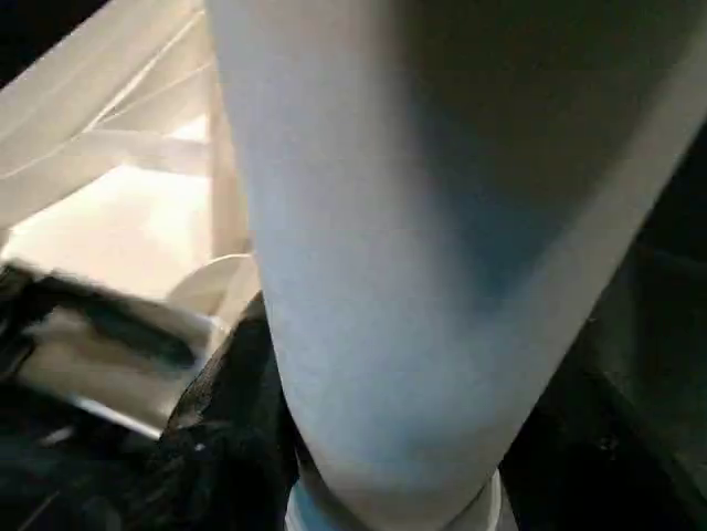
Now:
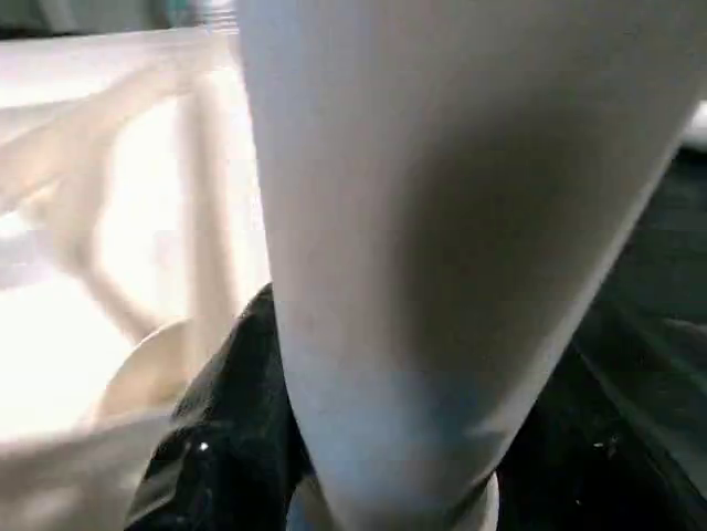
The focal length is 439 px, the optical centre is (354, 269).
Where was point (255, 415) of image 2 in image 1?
on the gripper
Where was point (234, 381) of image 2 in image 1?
on the gripper
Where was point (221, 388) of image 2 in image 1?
on the gripper
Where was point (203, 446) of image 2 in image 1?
on the gripper
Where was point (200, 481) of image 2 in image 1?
on the gripper
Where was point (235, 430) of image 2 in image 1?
on the gripper
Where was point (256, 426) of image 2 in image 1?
on the gripper
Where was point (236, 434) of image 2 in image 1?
on the gripper
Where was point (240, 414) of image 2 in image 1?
on the gripper
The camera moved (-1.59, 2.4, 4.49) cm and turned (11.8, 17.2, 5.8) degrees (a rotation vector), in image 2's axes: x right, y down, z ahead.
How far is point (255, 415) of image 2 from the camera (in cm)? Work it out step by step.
In image 1: it moves with the camera, so can't triangulate
Estimated depth ≈ 6.2 cm
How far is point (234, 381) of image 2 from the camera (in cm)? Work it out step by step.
In image 1: it moves with the camera, so can't triangulate
Estimated depth ≈ 6.5 cm
